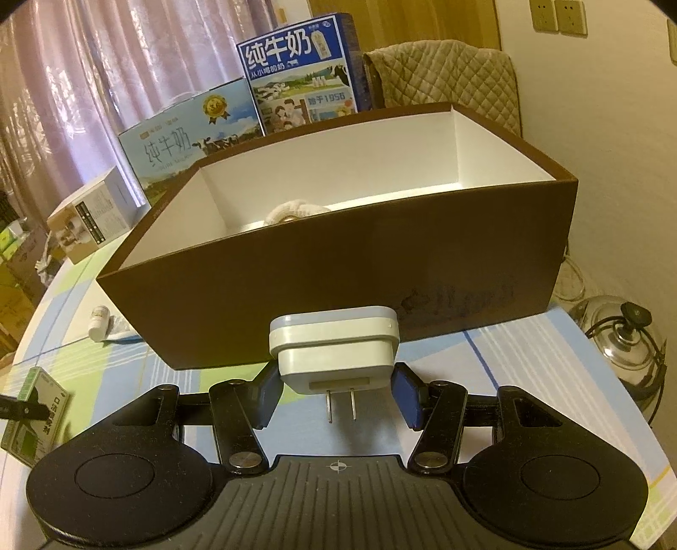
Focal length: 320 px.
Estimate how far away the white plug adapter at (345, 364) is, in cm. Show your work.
True size ≈ 4.3 cm
Endpoints: (279, 371), (394, 359)
Apparent size = sqrt((394 - 279)^2 + (371 - 359)^2) = 116 px
Depth = focal length * true size / apparent size = 320 * 4.3 / 116 = 11.9 cm
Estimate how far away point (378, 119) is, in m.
0.341
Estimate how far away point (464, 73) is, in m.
0.595
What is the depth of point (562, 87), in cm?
48.3
